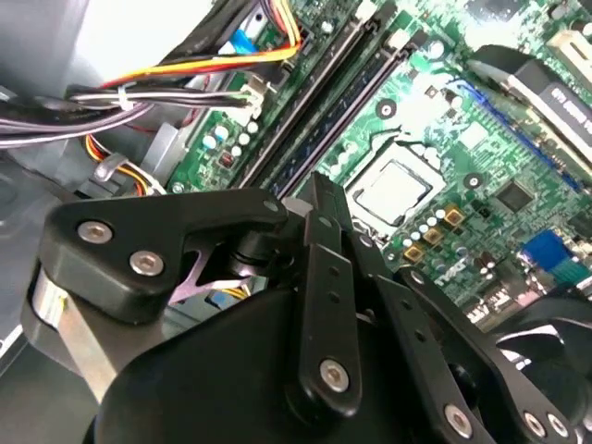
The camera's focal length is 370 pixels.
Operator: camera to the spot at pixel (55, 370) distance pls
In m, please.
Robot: The depth is 0.221 metres.
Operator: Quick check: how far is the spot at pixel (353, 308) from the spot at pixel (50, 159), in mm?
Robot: 181 millimetres
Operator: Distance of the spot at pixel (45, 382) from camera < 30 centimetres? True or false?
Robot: true
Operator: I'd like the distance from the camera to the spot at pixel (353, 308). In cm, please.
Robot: The spot at pixel (353, 308) sits about 8.5 centimetres away.
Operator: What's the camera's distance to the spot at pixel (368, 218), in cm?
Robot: Depth: 24.3 centimetres.
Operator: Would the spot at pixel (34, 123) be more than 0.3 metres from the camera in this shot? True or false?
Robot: false
